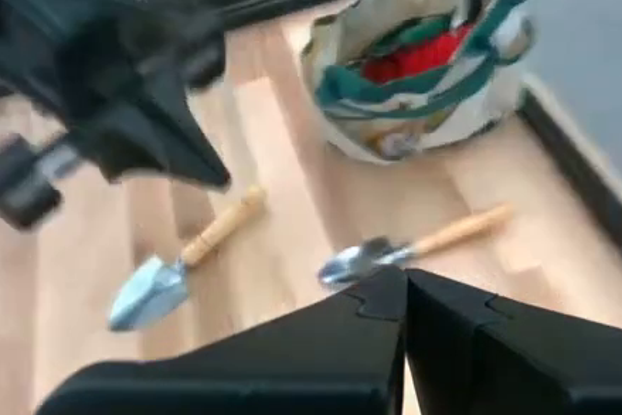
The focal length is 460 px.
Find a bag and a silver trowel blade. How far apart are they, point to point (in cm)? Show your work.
Bag: pixel (393, 119), depth ≈ 36.0 cm
Silver trowel blade: pixel (153, 291), depth ≈ 39.2 cm
Offset in the image plane ≈ 24.7 cm
Depth offset = 39.2 - 36.0 = 3.2 cm
Total distance = √(offset in the image plane² + depth offset²) = √(24.7² + 3.2²) = 24.9 cm
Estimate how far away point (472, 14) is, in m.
0.395
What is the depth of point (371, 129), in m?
0.371
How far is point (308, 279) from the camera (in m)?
0.396
